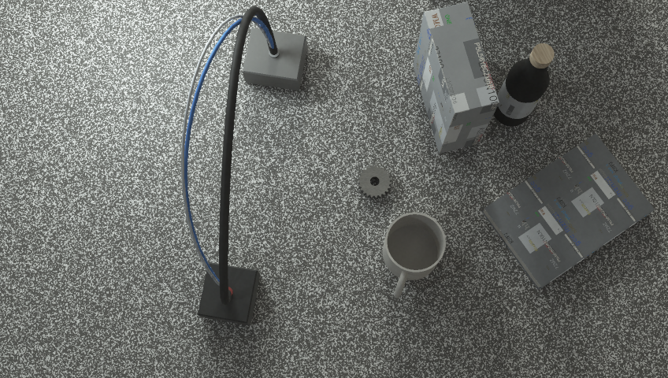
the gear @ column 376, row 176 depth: 4 ft
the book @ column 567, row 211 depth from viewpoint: 4 ft
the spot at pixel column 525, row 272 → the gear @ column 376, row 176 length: 1 ft
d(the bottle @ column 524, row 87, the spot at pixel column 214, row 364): 2 ft
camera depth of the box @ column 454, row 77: 4 ft
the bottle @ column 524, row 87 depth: 4 ft
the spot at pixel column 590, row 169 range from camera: 4 ft
